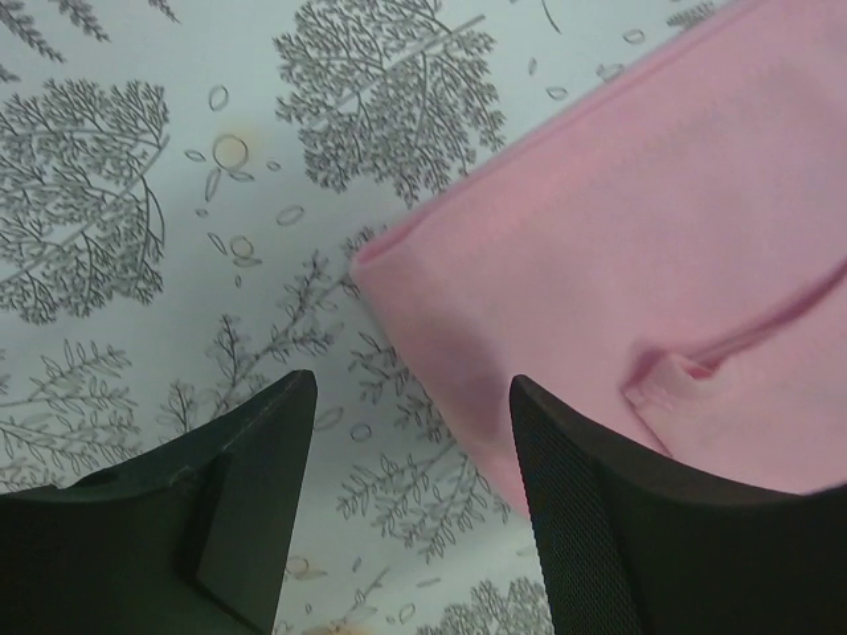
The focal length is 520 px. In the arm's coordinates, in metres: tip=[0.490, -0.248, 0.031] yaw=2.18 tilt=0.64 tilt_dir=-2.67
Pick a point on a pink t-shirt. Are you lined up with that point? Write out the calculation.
Pink t-shirt: pixel (654, 224)
Going straight down, the gripper lands at: (405, 372)
Error right in the picture ~ 0.073 m
Error up in the picture ~ 0.045 m
Picture right, in the arm's axes = (cos(yaw), sin(yaw)) = (cos(2.18), sin(2.18)) = (-0.572, 0.820)
Picture up, in the arm's axes = (-sin(yaw), cos(yaw)) = (-0.820, -0.572)
Move = error right * picture right + error up * picture up = 0.073 * (-0.572, 0.820) + 0.045 * (-0.820, -0.572) = (-0.079, 0.034) m
Target = tip + move = (0.490, -0.248) + (-0.079, 0.034) = (0.411, -0.214) m
Length of the move = sqrt((-0.079)**2 + 0.034**2) = 0.086 m
Lined up (within 0.02 m)? 0.086 >= 0.02, so no
